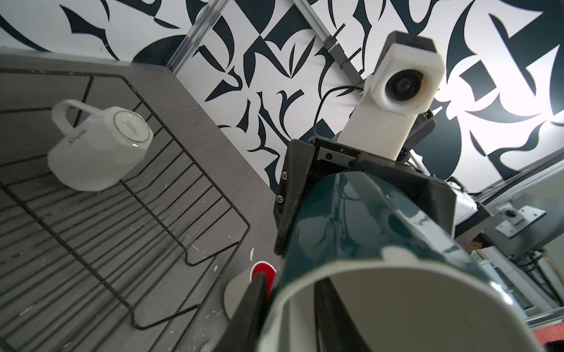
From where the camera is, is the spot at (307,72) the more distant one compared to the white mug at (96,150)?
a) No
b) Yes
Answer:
b
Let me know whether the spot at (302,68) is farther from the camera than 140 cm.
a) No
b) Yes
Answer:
a
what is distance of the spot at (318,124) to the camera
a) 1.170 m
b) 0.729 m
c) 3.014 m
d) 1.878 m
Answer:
b
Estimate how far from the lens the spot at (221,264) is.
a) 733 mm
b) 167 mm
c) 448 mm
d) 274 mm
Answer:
c
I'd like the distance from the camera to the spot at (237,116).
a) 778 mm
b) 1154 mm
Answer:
a
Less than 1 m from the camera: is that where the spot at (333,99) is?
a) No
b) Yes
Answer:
b
